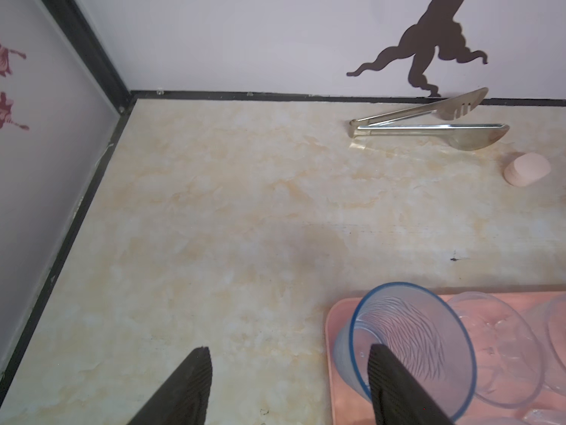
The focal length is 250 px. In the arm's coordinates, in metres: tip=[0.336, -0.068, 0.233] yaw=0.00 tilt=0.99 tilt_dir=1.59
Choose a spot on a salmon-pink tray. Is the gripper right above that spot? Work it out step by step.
Salmon-pink tray: pixel (352, 413)
Where the gripper would land: (290, 371)
Gap right in the image: about 0.066 m
Gap up in the image: about -0.036 m
Image right, in the arm's axes = (cos(yaw), sin(yaw)) = (cos(0.00), sin(0.00)) = (1.000, 0.000)
Image up, in the arm's axes = (-sin(yaw), cos(yaw)) = (0.000, 1.000)
Move = gap right * image right + gap up * image up = 0.066 * (1.000, 0.000) + (-0.036) * (0.000, 1.000) = (0.066, -0.036) m
Target = tip + move = (0.336, -0.068) + (0.066, -0.036) = (0.402, -0.104) m
Distance to move = sqrt(0.066^2 + (-0.036)^2) = 0.075 m
Lined up (within 0.02 m)? 0.075 >= 0.02, so no
